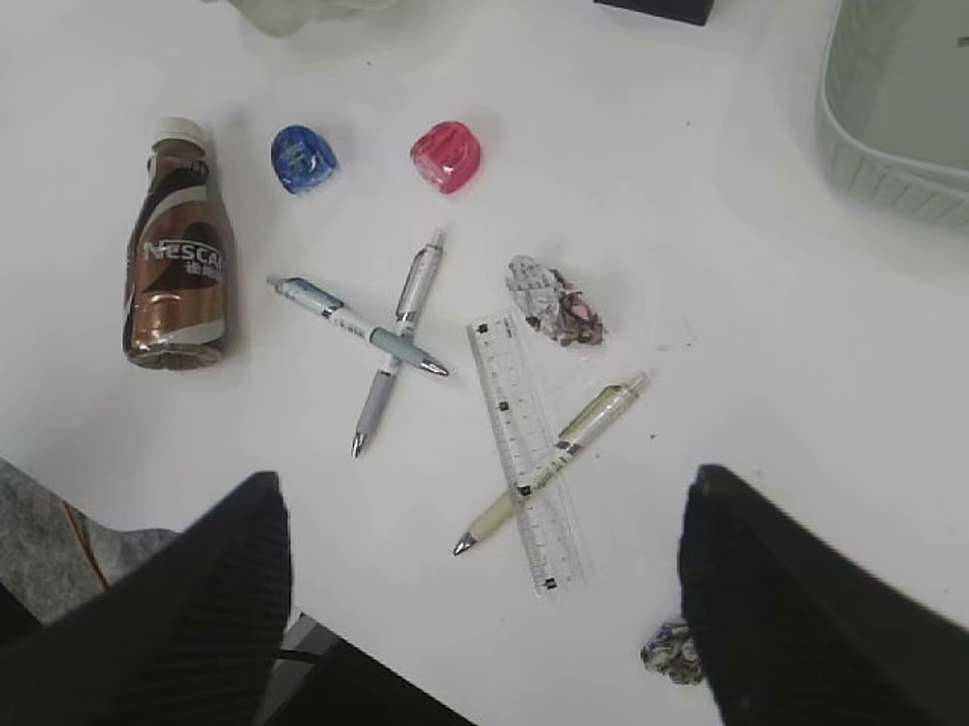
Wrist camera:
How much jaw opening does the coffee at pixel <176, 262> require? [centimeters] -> 6.7
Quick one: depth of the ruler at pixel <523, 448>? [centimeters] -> 42.8
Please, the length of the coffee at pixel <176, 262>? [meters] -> 0.171
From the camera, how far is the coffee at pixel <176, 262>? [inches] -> 18.1
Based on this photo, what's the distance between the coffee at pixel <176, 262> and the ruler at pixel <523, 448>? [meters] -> 0.241
